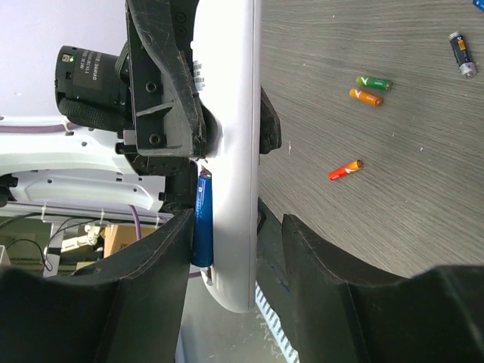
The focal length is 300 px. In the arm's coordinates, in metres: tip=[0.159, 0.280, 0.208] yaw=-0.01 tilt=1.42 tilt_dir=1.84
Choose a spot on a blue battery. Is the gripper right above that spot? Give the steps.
Blue battery: at (202, 249)
Spot straight below the gripper: (445, 247)
Error right in the image ≈ 0.003 m
Error up in the image ≈ -0.018 m
Image right, in the arm's axes = (cos(yaw), sin(yaw)) = (cos(-0.01), sin(-0.01)) = (1.000, -0.010)
Image up, in the arm's axes = (-sin(yaw), cos(yaw)) = (0.010, 1.000)
Move = error right · image right + error up · image up = 0.003 · (1.000, -0.010) + (-0.018) · (0.010, 1.000) = (0.003, -0.018) m
New position = tip + move = (0.159, 0.280) + (0.003, -0.018) = (0.162, 0.262) m
Length of the move = √(0.003² + (-0.018)²) = 0.018 m
Lined up (within 0.02 m)? 0.018 < 0.02, so yes
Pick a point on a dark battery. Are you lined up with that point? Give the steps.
Dark battery: at (466, 66)
Spot straight below the gripper: (445, 247)
Error right in the image ≈ 0.055 m
Error up in the image ≈ 0.135 m
Image right, in the arm's axes = (cos(yaw), sin(yaw)) = (cos(-0.01), sin(-0.01)) = (1.000, -0.010)
Image up, in the arm's axes = (-sin(yaw), cos(yaw)) = (0.010, 1.000)
Move = error right · image right + error up · image up = 0.055 · (1.000, -0.010) + 0.135 · (0.010, 1.000) = (0.056, 0.134) m
New position = tip + move = (0.159, 0.280) + (0.056, 0.134) = (0.215, 0.414) m
Length of the move = √(0.056² + 0.134²) = 0.145 m
Lined up (within 0.02 m)? 0.145 ≥ 0.02, so no
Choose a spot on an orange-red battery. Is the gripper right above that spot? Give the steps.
Orange-red battery: at (353, 166)
Spot straight below the gripper: (445, 247)
Error right in the image ≈ -0.067 m
Error up in the image ≈ 0.094 m
Image right, in the arm's axes = (cos(yaw), sin(yaw)) = (cos(-0.01), sin(-0.01)) = (1.000, -0.010)
Image up, in the arm's axes = (-sin(yaw), cos(yaw)) = (0.010, 1.000)
Move = error right · image right + error up · image up = -0.067 · (1.000, -0.010) + 0.094 · (0.010, 1.000) = (-0.066, 0.095) m
New position = tip + move = (0.159, 0.280) + (-0.066, 0.095) = (0.093, 0.375) m
Length of the move = √((-0.066)² + 0.095²) = 0.116 m
Lined up (within 0.02 m)? 0.116 ≥ 0.02, so no
